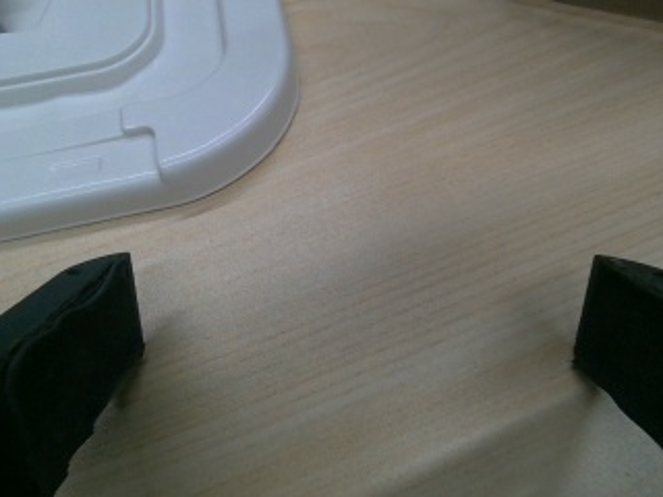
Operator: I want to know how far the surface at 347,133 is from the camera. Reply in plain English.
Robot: In camera coordinates, the surface at 347,133 has a depth of 12.4 cm.
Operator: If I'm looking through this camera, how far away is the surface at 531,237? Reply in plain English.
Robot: The surface at 531,237 appears at a camera distance of 11.3 cm.
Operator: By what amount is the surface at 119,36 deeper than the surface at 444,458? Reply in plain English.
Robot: The depth gap between the surface at 444,458 and the farther surface at 119,36 is 3.1 cm.
